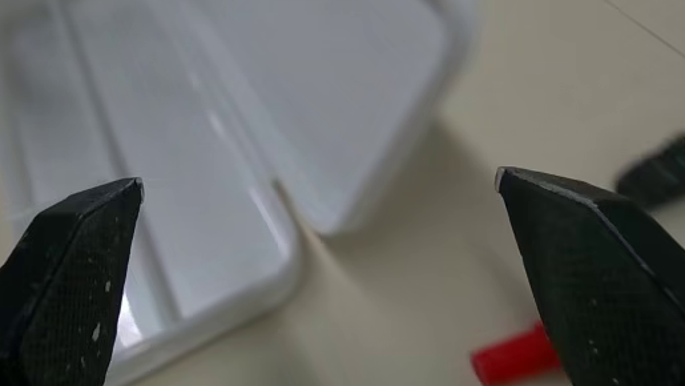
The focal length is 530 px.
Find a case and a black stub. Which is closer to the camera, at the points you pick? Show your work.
Case: pixel (186, 152), depth ≈ 22.1 cm
Black stub: pixel (664, 171), depth ≈ 18.4 cm
Compare the depths: 18.4 < 22.1
Closer: black stub
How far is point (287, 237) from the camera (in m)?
0.195
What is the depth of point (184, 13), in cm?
26.8
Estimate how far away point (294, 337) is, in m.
0.177
